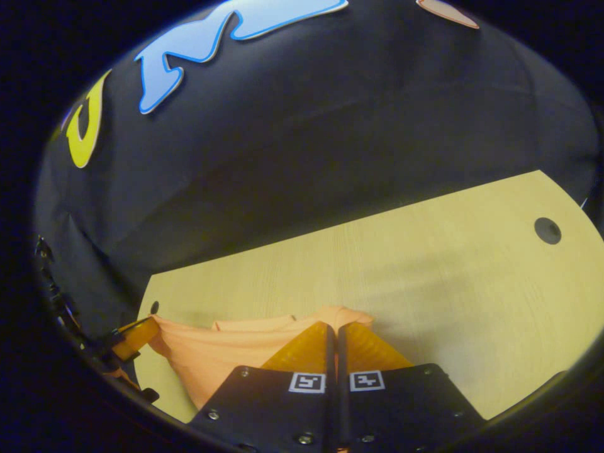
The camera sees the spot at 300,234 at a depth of 14.9 in.
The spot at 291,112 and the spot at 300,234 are 9.5 in apart.
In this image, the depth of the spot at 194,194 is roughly 12.6 in.
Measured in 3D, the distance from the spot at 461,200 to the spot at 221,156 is 15.5 in.
